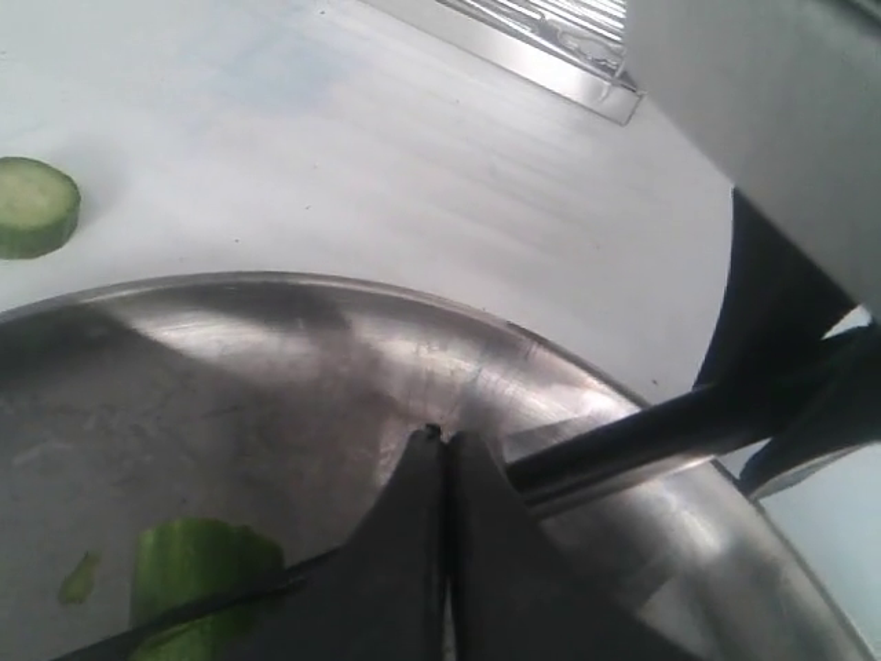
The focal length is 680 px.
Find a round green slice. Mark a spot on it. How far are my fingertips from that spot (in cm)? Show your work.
Where the fingertips would meet: at (447, 480), depth ~ 12.0 cm
Round green slice: at (30, 207), depth ~ 17.6 cm
Ahead = object depth - fingertip depth = 17.6 - 12.0 = 5.6 cm
Right of the fingertips ~ -10.7 cm
Down from the fingertips ~ -5.6 cm
Distance = sqrt(ahead**2 + right**2 + down**2) = sqrt(5.6**2 + (-10.7)**2 + (-5.6)**2) = 13.3 cm
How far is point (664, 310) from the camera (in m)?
0.23
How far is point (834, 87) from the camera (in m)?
0.06
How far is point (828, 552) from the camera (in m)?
0.19
